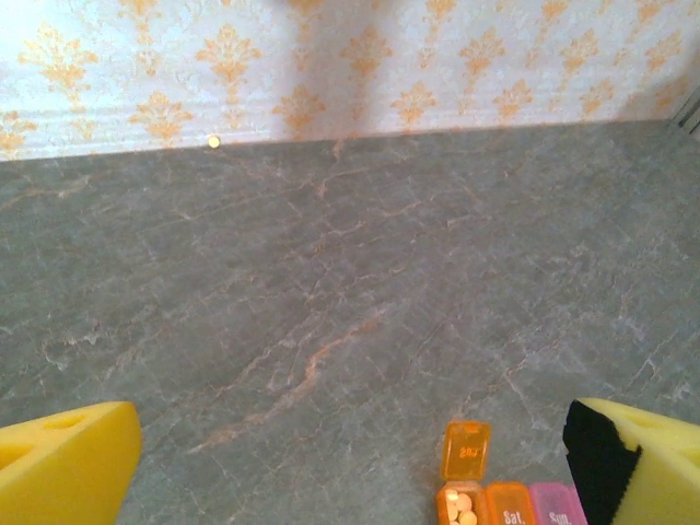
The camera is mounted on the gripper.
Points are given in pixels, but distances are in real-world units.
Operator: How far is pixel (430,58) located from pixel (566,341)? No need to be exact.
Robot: Best guess: 13 in.
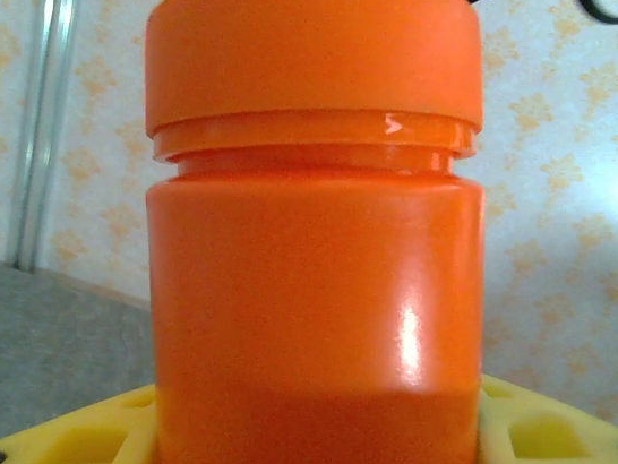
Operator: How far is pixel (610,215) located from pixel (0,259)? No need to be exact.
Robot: Best guess: 34 in.
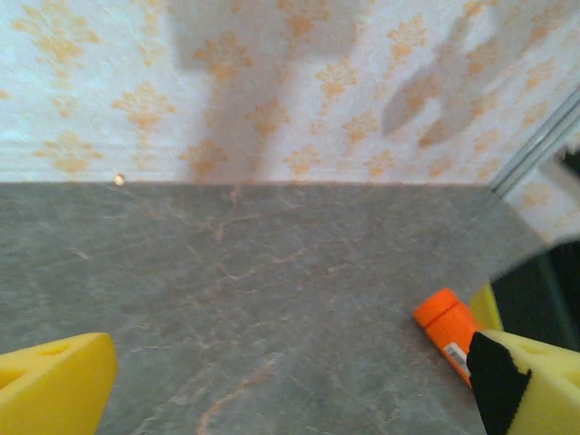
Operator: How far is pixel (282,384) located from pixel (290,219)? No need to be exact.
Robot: Best guess: 8 in.
